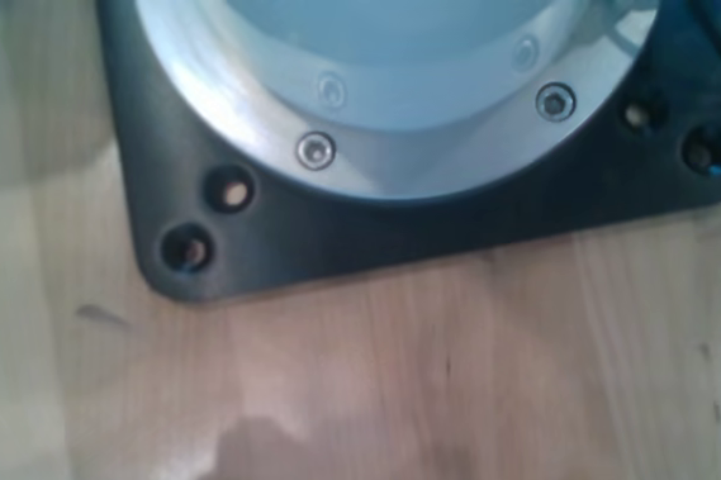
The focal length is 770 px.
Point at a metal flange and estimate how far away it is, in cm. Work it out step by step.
Pixel: (401, 165)
Endpoints: (185, 99), (605, 99)
Size in pixels = 605 - 185 = 420 px
Physical size ≈ 8.9 cm
Depth = focal length * physical size / size in pixels = 770 * 8.9 / 420 = 16.3 cm
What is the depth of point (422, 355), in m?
0.185
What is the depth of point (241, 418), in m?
0.184
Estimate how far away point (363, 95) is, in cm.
12.5
